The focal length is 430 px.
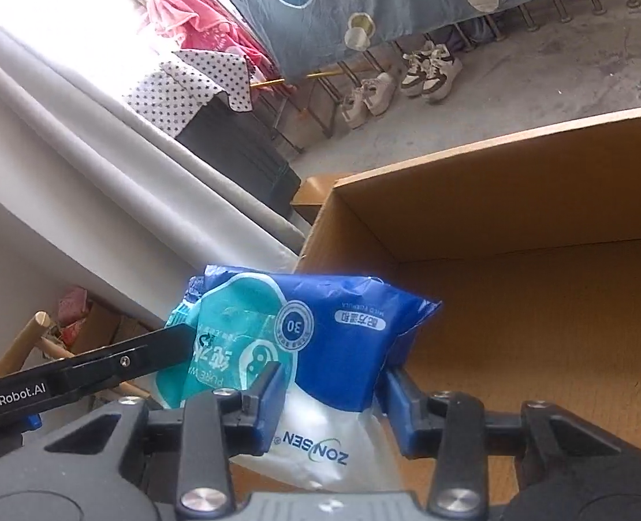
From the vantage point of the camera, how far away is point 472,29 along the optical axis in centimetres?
147.4

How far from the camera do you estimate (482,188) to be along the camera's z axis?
0.31 m

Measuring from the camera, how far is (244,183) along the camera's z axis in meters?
1.53

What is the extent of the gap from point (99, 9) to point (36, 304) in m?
1.52

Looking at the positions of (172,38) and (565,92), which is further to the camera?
(172,38)

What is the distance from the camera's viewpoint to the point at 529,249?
343 mm

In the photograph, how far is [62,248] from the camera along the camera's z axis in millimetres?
1080

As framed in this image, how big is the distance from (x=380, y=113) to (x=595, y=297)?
5.163 feet

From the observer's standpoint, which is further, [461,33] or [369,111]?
[369,111]

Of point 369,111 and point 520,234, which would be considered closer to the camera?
point 520,234

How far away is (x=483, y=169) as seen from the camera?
29.9 centimetres

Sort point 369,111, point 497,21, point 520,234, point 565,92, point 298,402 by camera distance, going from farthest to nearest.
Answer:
point 369,111, point 497,21, point 565,92, point 520,234, point 298,402

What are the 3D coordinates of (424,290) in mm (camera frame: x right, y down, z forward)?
(101, 29, 410)

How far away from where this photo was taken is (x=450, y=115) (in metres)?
1.41

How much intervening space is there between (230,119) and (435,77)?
779mm

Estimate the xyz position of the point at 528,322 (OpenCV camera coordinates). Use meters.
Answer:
(0.169, 0.049, 0.319)

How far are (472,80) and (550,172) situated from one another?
138.1 centimetres

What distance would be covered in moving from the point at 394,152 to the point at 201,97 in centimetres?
71.7

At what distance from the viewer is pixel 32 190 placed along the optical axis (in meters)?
1.01

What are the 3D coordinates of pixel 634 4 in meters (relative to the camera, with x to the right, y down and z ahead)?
(1.134, -0.952, 1.042)

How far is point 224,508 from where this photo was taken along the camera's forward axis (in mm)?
60

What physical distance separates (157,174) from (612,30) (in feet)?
5.12

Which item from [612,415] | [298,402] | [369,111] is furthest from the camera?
[369,111]
